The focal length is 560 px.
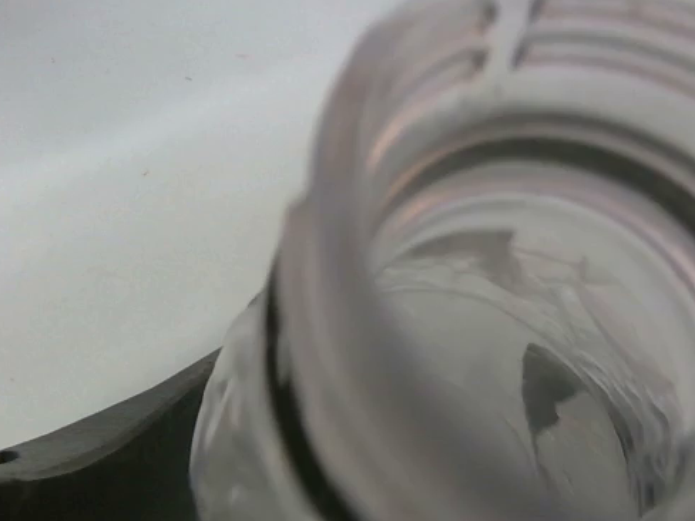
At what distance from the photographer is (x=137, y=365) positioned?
0.582 feet

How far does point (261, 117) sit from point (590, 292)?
0.493 feet

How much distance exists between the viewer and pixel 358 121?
0.788 feet

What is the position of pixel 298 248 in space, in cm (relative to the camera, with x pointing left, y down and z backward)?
(1.7, -0.4, -20.3)

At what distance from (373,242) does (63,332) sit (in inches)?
4.22

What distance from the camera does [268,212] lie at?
8.40 inches

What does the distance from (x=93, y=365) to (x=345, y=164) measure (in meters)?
0.117

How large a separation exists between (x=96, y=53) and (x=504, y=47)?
7.45 inches

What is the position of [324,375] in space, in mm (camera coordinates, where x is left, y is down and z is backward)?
(7, 36, -172)

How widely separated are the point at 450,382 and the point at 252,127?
5.31 inches

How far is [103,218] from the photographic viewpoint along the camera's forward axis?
21.0cm

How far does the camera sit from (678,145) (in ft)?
0.773

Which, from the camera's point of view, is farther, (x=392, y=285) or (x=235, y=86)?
(x=235, y=86)

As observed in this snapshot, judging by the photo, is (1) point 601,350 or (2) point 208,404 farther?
(1) point 601,350

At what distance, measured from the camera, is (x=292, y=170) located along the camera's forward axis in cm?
22.6

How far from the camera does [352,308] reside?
0.188 meters

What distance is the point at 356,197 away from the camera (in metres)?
0.215

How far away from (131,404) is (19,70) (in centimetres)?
21.2

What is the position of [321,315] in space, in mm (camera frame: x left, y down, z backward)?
(9, 18, -185)

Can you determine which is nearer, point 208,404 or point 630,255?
point 208,404

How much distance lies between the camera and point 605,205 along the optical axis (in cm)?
21.5

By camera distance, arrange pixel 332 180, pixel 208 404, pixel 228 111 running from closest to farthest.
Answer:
1. pixel 208 404
2. pixel 332 180
3. pixel 228 111

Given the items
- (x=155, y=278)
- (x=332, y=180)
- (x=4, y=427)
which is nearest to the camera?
(x=4, y=427)
